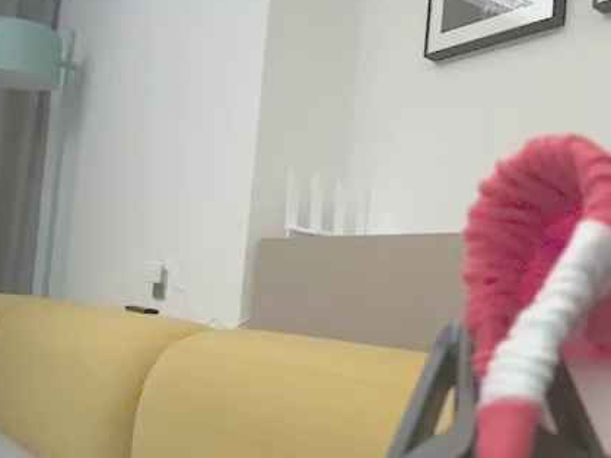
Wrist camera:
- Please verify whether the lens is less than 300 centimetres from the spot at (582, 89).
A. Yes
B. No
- A.
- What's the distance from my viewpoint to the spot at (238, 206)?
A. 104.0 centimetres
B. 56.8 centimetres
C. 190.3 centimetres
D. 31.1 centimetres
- C.
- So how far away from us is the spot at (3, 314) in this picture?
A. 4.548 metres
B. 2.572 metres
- B.
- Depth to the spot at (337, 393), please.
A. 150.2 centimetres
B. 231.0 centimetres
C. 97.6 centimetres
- C.
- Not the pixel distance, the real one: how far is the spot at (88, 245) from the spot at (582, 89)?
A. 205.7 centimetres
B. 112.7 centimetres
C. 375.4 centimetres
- A.
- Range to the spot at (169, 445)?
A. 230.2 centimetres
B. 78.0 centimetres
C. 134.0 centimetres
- C.
